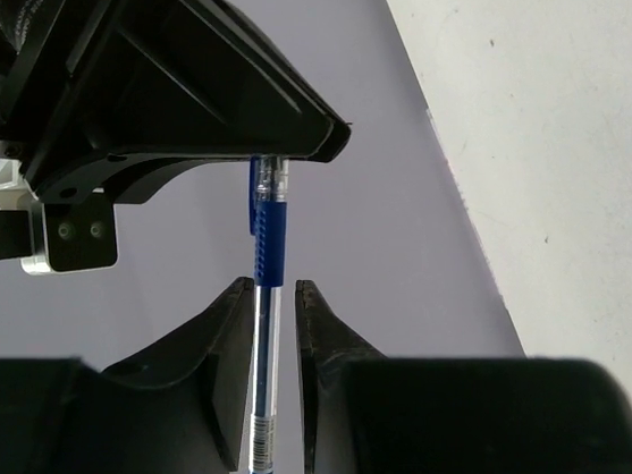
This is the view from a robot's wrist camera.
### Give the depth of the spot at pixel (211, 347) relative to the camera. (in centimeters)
9 centimeters.

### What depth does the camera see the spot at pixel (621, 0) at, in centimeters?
29 centimeters.

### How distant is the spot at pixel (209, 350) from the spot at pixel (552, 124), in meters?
0.40 meters.

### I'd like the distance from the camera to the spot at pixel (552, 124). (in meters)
0.40 meters.

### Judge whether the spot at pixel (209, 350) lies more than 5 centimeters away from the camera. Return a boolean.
True

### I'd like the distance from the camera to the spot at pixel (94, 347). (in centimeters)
65 centimeters.

